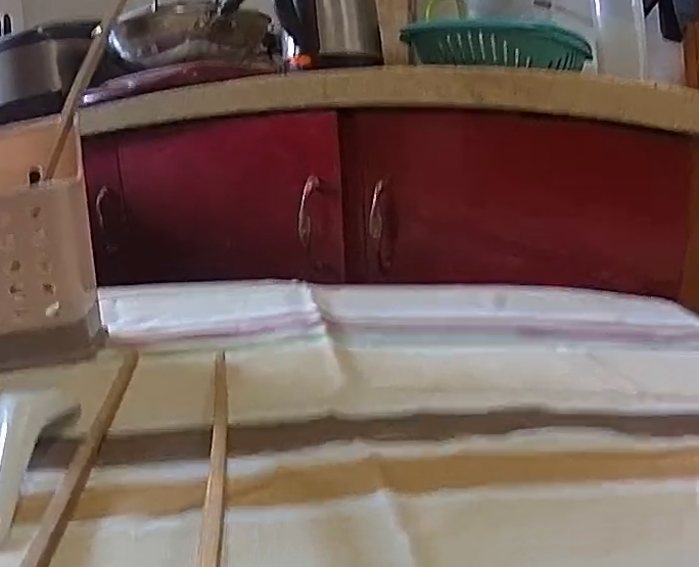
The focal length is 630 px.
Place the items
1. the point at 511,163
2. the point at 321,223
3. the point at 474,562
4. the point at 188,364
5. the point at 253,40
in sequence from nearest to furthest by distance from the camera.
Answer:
the point at 474,562, the point at 188,364, the point at 511,163, the point at 321,223, the point at 253,40

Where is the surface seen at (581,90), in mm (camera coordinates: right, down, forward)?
(230, -197, 562)

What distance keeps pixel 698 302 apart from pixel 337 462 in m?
0.542

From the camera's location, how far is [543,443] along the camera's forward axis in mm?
252

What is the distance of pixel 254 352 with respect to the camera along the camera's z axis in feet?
1.132

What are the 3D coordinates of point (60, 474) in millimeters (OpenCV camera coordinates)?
(-111, 72, 216)

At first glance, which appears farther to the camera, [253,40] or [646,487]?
[253,40]

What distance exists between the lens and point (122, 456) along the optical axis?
0.232 meters

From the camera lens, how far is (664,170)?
1.846ft

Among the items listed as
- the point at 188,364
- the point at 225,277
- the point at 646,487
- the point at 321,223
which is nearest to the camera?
the point at 646,487

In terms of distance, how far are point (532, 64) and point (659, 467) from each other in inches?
30.09

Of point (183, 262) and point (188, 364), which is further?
point (183, 262)

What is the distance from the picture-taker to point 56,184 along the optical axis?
317 millimetres

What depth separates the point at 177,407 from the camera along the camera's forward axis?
0.907ft

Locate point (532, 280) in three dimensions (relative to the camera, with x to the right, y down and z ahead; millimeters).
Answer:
(199, -12, 664)

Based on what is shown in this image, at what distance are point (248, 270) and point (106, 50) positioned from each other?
0.619m

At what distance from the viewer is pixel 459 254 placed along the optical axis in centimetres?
68.7

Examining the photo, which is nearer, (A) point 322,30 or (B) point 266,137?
(B) point 266,137

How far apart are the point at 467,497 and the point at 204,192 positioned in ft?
2.158

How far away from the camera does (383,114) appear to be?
0.676 m

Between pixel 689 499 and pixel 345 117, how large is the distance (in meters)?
0.562

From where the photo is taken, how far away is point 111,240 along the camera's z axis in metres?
0.897

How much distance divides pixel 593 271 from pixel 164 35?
791 mm
